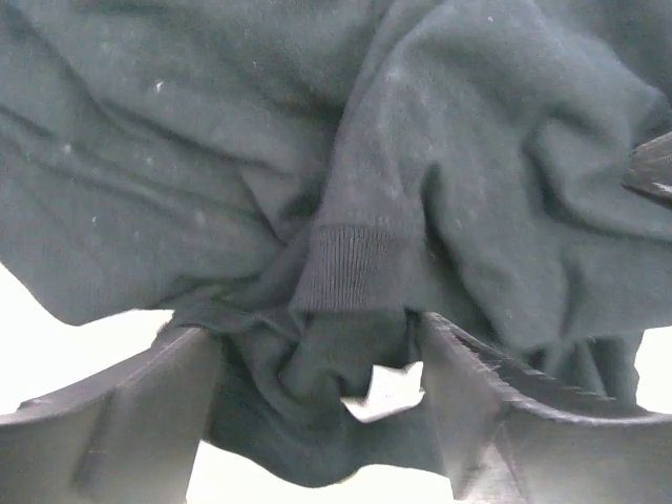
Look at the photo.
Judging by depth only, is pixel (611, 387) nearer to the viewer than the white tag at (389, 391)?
No.
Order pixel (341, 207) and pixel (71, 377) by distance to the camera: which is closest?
Pixel (341, 207).
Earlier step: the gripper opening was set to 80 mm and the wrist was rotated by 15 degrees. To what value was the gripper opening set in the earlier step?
The gripper opening was set to 80 mm.
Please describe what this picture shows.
A crumpled, dark greenish-grey garment with a ribbed band lies on a white surface, with two gripper fingers visible along the bottom edge.
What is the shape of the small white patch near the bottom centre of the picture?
Irregular and angular
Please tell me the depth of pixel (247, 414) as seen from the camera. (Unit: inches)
5.8 inches.
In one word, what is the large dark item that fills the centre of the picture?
Garment
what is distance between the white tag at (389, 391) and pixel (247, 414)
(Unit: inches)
2.0 inches.
